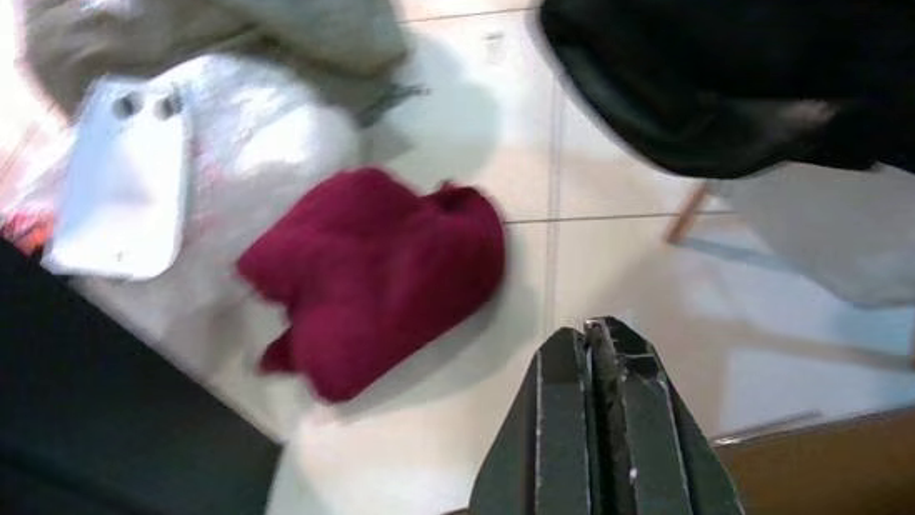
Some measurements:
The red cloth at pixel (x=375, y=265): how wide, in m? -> It measures about 0.337 metres.
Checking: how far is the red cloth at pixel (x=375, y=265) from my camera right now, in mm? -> Close to 868 millimetres.
